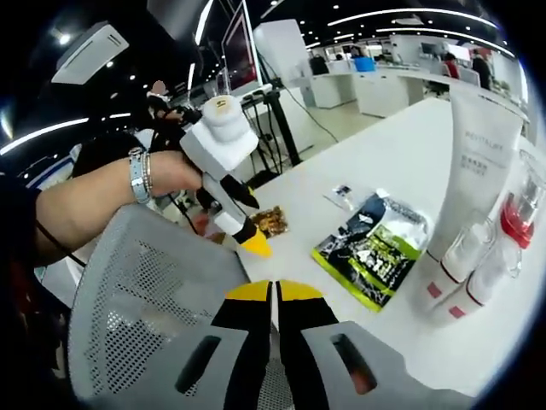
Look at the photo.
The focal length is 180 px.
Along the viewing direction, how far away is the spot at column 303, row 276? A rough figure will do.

21 centimeters

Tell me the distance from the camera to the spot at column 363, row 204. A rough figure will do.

26 centimeters

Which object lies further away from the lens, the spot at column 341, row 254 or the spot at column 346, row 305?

the spot at column 341, row 254

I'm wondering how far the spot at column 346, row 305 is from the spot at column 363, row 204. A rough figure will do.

16 centimeters

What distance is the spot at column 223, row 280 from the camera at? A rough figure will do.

21 centimeters

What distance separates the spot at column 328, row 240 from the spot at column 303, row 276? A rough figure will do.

6 centimeters

